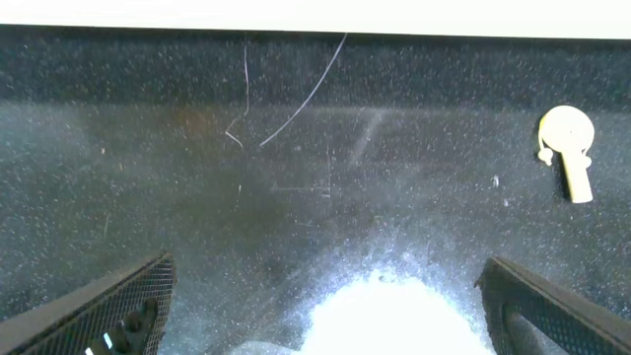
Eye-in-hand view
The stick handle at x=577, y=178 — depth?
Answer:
approx. 12.5 in
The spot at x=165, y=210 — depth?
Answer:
approx. 12.2 in
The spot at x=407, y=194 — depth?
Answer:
approx. 12.5 in
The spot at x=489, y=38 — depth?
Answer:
approx. 14.3 in
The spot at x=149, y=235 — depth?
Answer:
approx. 11.9 in
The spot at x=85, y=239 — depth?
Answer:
approx. 11.8 in
